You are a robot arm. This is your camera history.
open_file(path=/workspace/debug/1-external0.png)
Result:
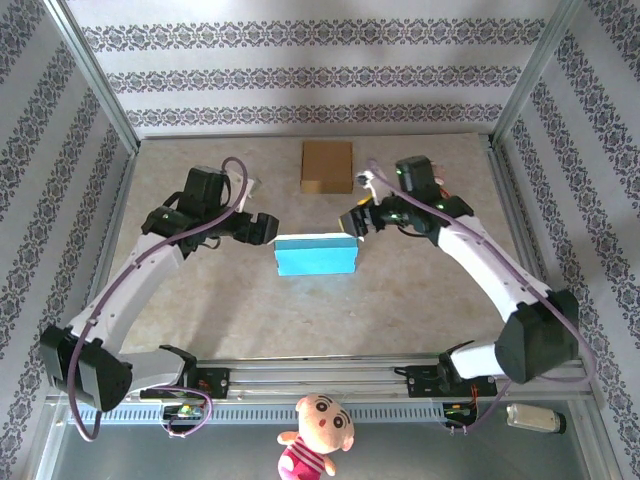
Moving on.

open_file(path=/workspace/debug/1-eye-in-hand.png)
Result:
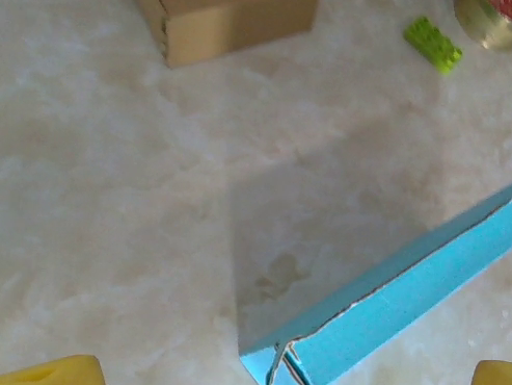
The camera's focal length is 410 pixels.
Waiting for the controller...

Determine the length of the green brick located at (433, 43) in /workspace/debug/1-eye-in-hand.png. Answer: 63 mm
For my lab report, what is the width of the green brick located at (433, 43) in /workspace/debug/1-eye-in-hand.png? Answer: 32 mm
